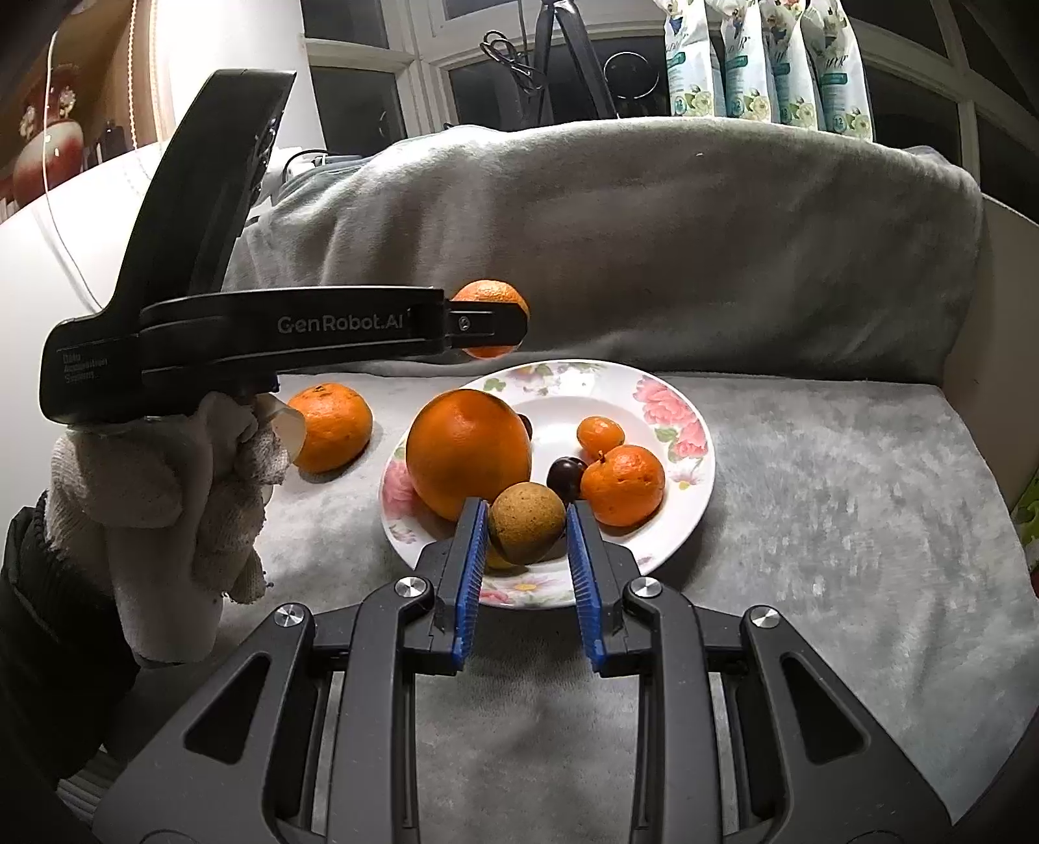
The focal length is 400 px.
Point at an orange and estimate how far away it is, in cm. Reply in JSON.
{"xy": [467, 446], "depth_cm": 17.9}
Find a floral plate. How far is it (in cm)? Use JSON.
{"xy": [557, 394], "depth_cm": 26.9}
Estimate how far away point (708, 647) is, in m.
0.060
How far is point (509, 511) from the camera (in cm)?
11.9
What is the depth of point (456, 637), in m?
0.067
